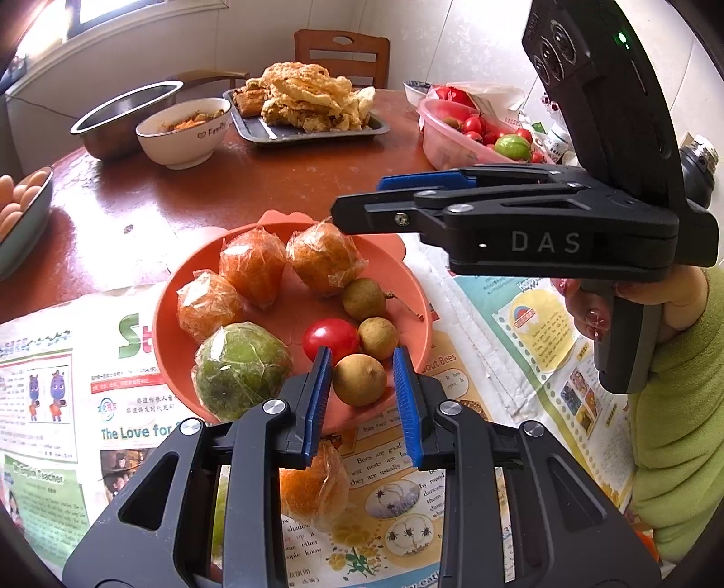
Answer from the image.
Kindly provide the distance between the orange bowl seen at x=407, y=289 and pixel x=465, y=215. A rough figure will do.
=> 10 centimeters
Where along the depth axis is pixel x=501, y=260, counting from the camera? A rough figure will do.
=> 7 centimeters
which of the orange bowl seen at x=407, y=289 and the longan seen at x=359, y=379 does the camera see from farther away
=> the orange bowl
Which has the larger distance to the camera, pixel x=585, y=274 or pixel x=441, y=75?
=> pixel x=441, y=75
What distance is pixel x=465, y=215 from the camera at? A rough figure will do.
=> 7 centimeters
Out of pixel x=249, y=379 and pixel x=315, y=189, which one is the farther away?
=> pixel x=315, y=189
Camera distance of pixel x=176, y=339? A rough figure will do.
=> 12 centimeters
